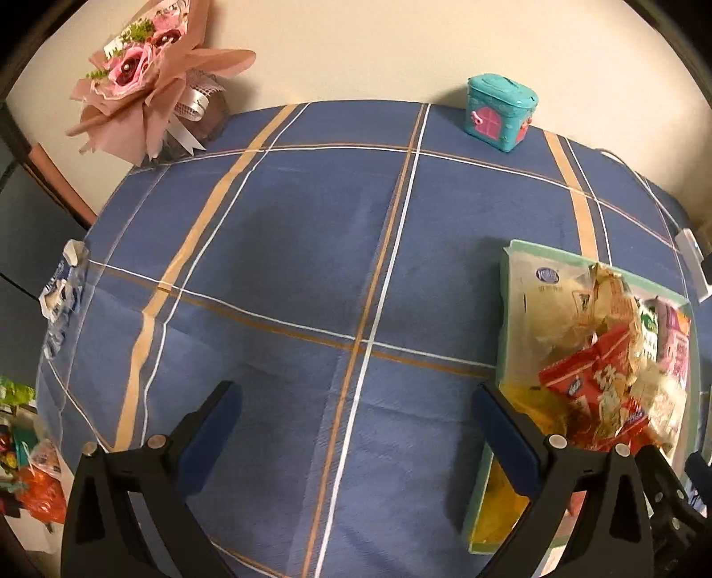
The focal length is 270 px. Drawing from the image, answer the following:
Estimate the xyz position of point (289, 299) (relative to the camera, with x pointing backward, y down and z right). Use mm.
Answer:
(-220, -4, -54)

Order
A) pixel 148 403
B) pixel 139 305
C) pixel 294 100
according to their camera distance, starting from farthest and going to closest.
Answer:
pixel 294 100
pixel 139 305
pixel 148 403

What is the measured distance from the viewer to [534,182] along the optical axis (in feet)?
0.785

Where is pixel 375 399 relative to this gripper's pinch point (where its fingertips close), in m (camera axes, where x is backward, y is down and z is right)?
(-0.051, 0.030, 0.015)

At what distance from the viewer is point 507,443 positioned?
7.2 cm

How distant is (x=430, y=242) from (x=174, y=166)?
453 mm

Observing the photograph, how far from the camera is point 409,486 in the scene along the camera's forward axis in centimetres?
15.3

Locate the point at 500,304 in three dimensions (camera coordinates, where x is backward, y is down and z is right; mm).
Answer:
(-195, 0, 115)

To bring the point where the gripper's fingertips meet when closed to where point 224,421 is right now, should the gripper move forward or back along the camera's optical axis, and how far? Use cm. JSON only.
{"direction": "back", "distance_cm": 4.4}

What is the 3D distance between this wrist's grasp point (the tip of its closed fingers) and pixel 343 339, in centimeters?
7.2

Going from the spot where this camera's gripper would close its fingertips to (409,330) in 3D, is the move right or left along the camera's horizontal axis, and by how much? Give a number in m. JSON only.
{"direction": "right", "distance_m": 0.040}

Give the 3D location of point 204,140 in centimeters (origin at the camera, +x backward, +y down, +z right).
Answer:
(-35.6, -28.6, -26.1)

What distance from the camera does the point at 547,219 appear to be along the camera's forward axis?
218mm

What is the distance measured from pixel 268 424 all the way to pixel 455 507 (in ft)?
0.485

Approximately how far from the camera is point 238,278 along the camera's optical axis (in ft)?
0.774

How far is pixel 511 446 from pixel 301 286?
19.1 centimetres

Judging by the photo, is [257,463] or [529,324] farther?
[257,463]

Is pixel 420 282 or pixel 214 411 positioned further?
pixel 420 282

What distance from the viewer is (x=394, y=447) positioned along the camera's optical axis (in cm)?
16.6

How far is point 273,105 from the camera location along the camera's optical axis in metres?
0.382

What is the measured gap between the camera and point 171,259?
26.2cm

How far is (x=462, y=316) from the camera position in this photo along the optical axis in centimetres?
19.6

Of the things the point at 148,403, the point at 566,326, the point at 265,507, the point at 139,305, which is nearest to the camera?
the point at 566,326

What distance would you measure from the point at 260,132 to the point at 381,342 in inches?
14.61

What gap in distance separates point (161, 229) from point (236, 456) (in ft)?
0.985

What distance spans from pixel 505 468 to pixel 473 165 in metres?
0.294

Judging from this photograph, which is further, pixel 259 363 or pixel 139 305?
pixel 139 305
